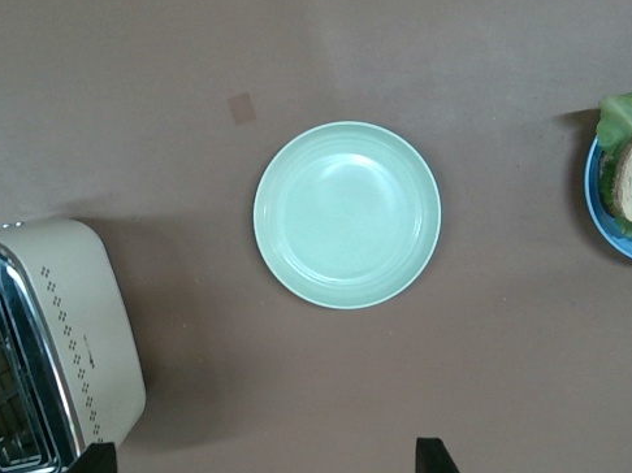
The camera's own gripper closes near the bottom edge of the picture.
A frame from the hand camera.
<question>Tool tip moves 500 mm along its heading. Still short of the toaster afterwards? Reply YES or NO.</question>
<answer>NO</answer>
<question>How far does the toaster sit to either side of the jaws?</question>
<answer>222 mm to the left</answer>
